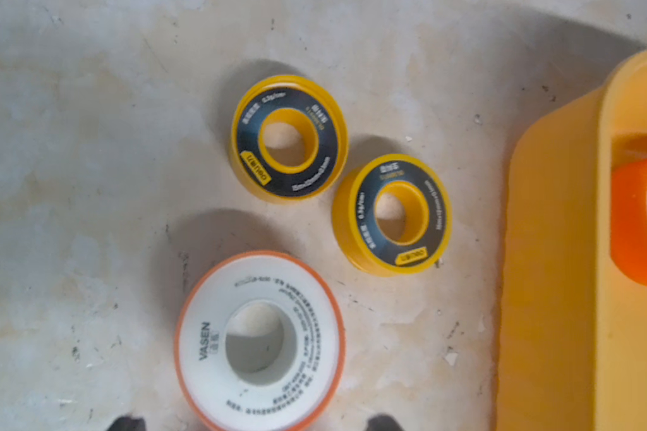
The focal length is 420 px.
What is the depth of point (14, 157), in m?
0.187
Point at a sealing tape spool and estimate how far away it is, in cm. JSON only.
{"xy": [262, 327], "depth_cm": 20.1}
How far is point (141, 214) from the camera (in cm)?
19.5
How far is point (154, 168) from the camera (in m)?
0.199
